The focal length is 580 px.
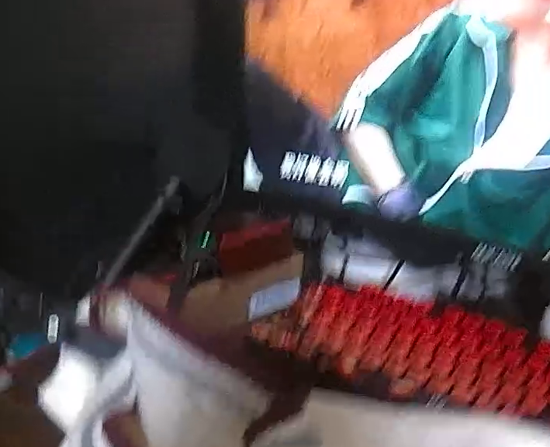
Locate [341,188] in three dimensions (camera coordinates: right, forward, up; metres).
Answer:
(0.061, 0.532, 0.033)

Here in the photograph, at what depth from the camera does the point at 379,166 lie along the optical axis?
499 millimetres

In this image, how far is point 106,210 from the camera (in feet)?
1.916

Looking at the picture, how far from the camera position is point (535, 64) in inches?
15.26

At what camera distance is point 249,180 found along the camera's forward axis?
0.616 metres

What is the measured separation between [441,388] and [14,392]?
31.6cm

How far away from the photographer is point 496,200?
423mm

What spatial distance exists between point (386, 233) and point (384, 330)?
9.7 centimetres

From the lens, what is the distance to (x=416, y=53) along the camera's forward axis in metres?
0.459

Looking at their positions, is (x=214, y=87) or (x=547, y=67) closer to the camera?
(x=547, y=67)

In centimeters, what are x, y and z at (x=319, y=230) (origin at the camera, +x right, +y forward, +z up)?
(4.6, 59.4, -0.6)

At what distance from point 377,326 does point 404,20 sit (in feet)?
0.837

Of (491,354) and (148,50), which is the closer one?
(491,354)

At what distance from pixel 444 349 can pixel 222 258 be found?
0.749ft

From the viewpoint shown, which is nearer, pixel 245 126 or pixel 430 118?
pixel 430 118

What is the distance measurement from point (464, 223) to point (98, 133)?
1.161 feet

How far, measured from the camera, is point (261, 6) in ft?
1.888

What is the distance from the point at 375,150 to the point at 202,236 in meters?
0.175

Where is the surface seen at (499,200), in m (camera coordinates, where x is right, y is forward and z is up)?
(0.170, 0.422, 0.023)

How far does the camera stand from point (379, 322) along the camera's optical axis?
1.469 ft

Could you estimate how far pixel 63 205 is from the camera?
21.74 inches
